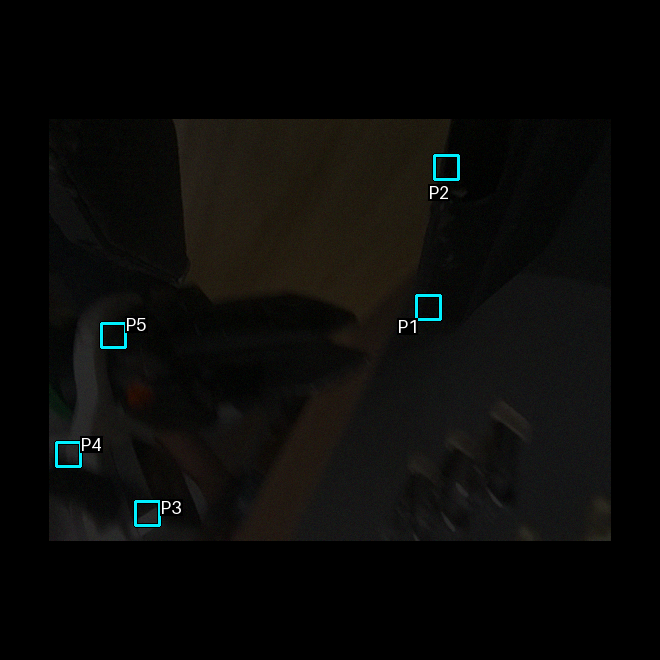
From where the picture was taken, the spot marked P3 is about 0.199 meters away.
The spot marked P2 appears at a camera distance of 0.064 meters.
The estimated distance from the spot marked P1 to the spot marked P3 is 0.161 meters.
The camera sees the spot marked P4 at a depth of 0.213 meters.
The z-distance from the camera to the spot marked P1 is 0.081 meters.
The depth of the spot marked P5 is 0.214 meters.
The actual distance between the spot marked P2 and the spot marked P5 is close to 0.183 meters.
